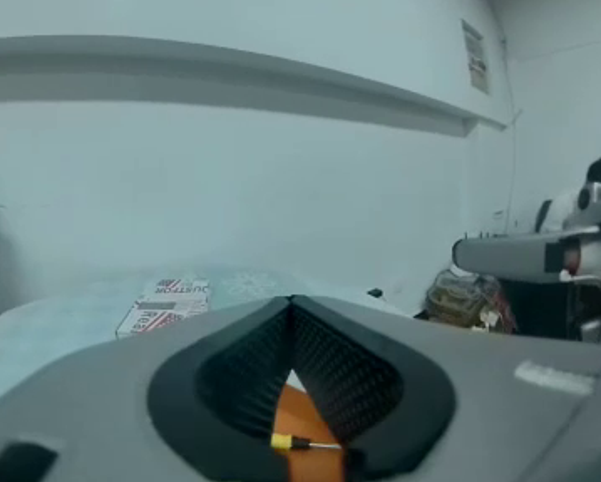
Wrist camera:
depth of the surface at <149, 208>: 0.75 m
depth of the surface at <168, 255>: 0.82 m
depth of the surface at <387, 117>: 1.20 m
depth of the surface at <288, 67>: 0.79 m
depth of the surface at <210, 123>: 0.78 m
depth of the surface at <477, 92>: 1.45 m
